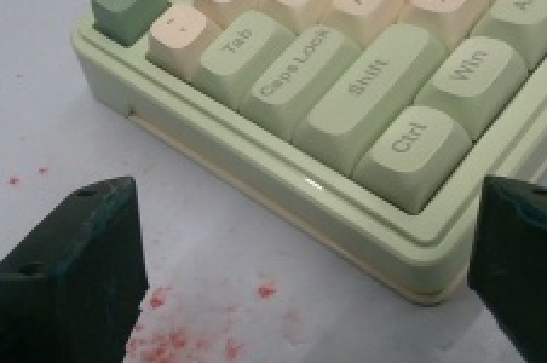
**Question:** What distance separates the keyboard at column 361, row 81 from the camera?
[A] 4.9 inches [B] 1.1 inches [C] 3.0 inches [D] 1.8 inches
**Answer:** A

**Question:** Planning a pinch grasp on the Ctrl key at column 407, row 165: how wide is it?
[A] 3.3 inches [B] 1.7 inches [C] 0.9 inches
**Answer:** C

